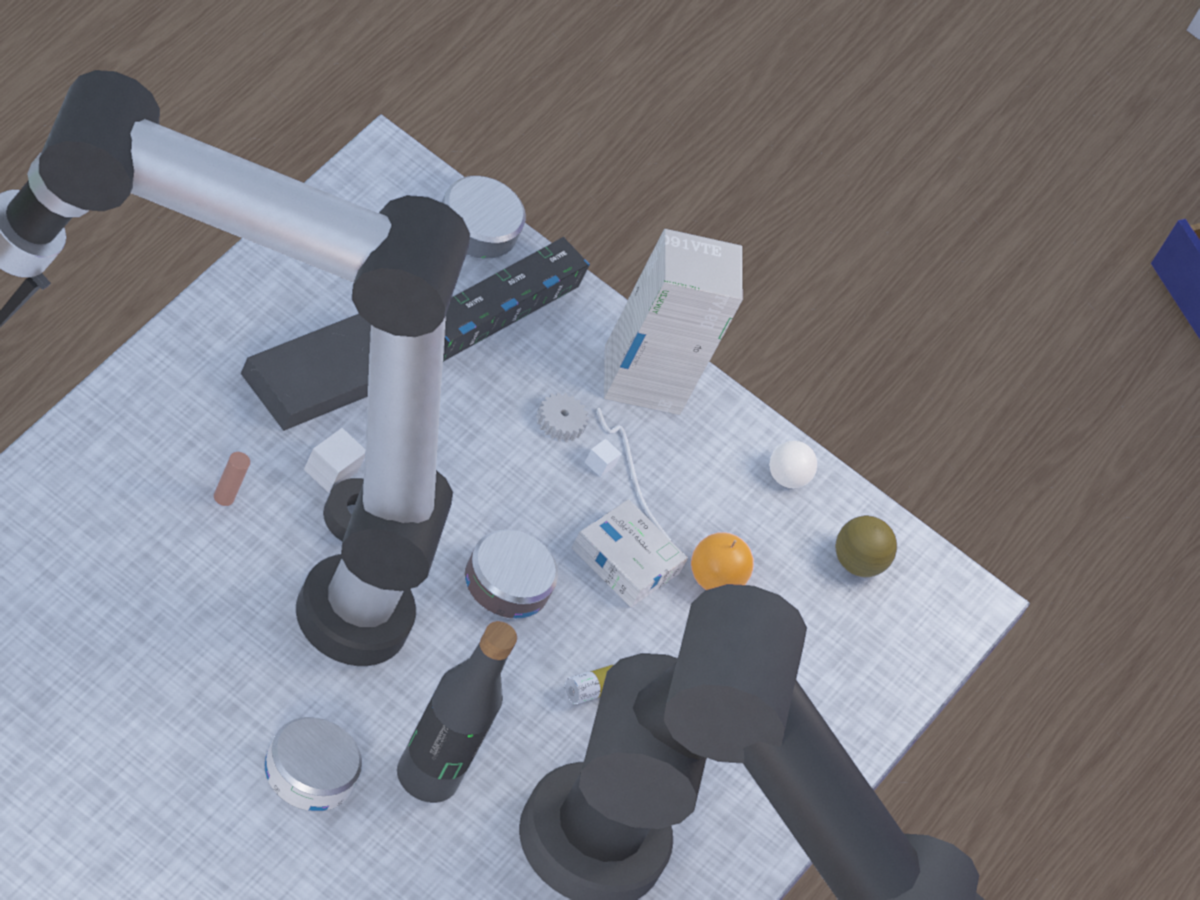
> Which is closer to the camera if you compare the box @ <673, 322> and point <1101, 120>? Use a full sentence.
Of the box @ <673, 322> and point <1101, 120>, the camera is closer to the box @ <673, 322>.
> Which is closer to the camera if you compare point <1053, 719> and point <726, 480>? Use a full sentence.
Of point <1053, 719> and point <726, 480>, the camera is closer to point <726, 480>.
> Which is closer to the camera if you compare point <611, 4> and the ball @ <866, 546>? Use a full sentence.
Of point <611, 4> and the ball @ <866, 546>, the camera is closer to the ball @ <866, 546>.
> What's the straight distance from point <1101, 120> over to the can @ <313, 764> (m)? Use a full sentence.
Measured point to point, point <1101, 120> and the can @ <313, 764> are 2.23 meters apart.
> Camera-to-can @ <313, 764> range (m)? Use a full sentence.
In this image, the depth of the can @ <313, 764> is roughly 4.57 meters.
